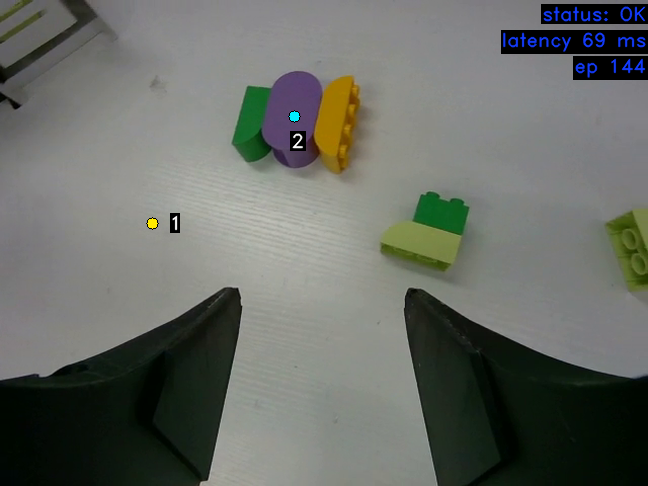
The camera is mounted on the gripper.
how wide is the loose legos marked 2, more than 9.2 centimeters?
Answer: no
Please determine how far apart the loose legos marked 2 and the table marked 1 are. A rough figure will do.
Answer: 14 centimeters
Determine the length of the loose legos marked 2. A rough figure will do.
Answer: 7 centimeters
